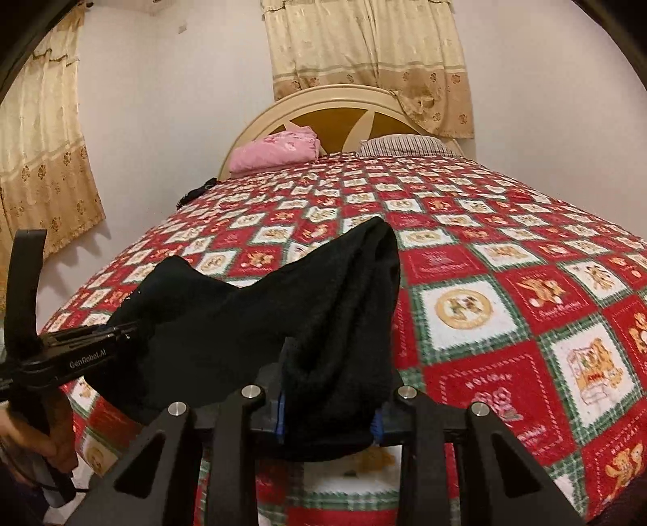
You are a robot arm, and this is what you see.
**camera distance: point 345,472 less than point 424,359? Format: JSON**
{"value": true}

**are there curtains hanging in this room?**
yes, there are cream and gold curtains hanging on the walls.

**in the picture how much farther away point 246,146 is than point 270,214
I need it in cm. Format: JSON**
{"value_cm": 82.3}

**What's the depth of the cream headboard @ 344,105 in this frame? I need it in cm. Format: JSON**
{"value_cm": 143.0}

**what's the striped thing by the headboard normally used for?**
it's a pillow, used for resting your head on while sleeping.

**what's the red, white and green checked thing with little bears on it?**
it's a bedspread covering the bed.

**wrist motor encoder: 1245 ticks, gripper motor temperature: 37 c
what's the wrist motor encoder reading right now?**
the wrist motor encoder reads 1245 ticks.

